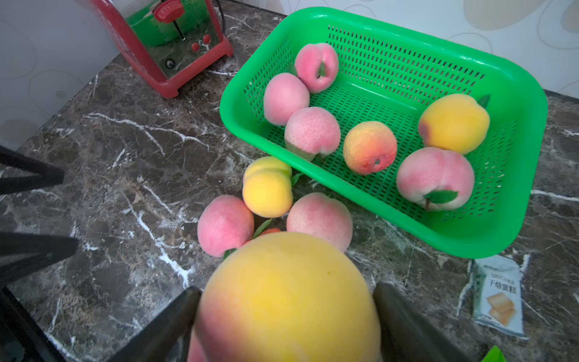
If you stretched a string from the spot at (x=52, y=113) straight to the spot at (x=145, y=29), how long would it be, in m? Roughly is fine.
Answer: 0.39
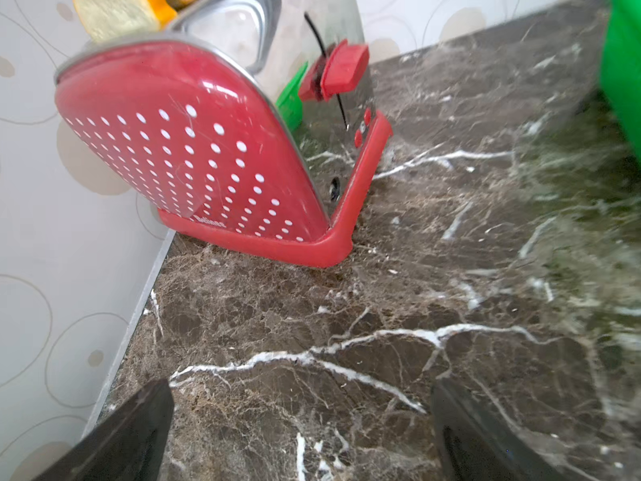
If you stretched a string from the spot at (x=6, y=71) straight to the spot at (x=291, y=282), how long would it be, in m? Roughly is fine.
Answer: 0.36
